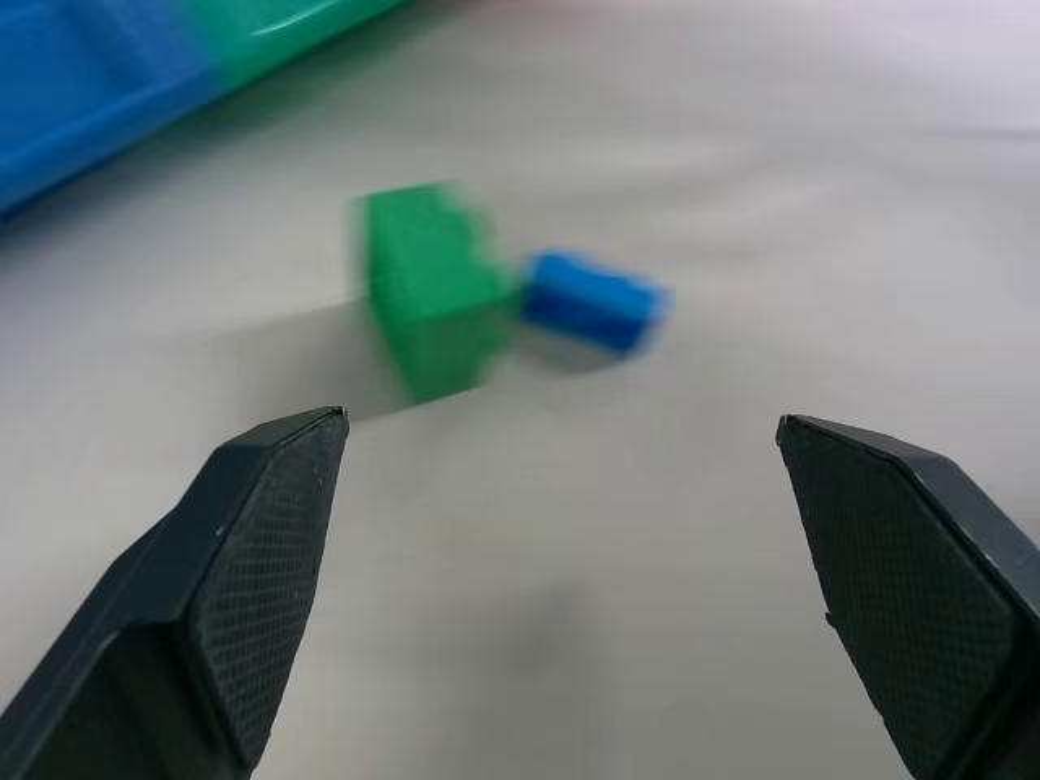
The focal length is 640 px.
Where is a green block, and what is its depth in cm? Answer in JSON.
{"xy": [442, 296], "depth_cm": 12.9}
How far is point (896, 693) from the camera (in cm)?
7.1
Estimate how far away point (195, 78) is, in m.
0.147
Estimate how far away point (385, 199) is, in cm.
14.1
